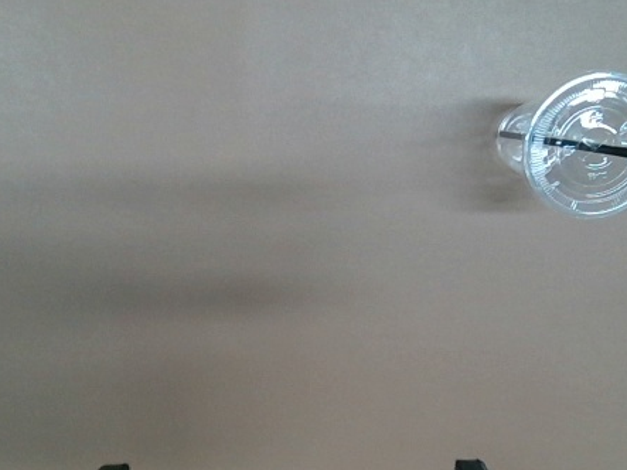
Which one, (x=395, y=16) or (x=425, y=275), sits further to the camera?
(x=425, y=275)

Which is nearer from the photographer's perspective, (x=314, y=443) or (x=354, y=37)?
(x=354, y=37)

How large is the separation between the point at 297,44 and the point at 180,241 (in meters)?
0.215

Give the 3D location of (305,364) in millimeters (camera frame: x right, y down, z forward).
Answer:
(-9, 135, 564)

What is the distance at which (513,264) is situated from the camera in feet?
1.739

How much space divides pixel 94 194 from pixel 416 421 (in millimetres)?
402

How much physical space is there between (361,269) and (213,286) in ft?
0.491

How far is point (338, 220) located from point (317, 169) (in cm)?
5.3

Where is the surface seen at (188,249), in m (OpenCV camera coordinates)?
(-0.122, 0.015, 0.545)

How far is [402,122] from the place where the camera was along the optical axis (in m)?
0.508

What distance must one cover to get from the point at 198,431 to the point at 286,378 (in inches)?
4.61

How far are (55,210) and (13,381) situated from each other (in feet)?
0.657

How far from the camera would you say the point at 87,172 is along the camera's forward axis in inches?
21.00

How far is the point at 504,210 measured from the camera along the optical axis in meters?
0.519

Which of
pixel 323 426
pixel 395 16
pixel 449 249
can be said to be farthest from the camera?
pixel 323 426

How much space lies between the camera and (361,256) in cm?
53.7

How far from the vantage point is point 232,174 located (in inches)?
20.73

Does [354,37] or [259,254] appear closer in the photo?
[354,37]

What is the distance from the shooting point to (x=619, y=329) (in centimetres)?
53.8

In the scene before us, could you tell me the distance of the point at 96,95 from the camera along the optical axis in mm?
518

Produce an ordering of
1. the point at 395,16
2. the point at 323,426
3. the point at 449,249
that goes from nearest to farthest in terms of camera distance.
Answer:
the point at 395,16 → the point at 449,249 → the point at 323,426

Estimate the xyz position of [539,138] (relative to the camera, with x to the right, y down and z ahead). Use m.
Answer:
(0.153, -0.065, 0.368)

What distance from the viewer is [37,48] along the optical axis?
0.512 meters
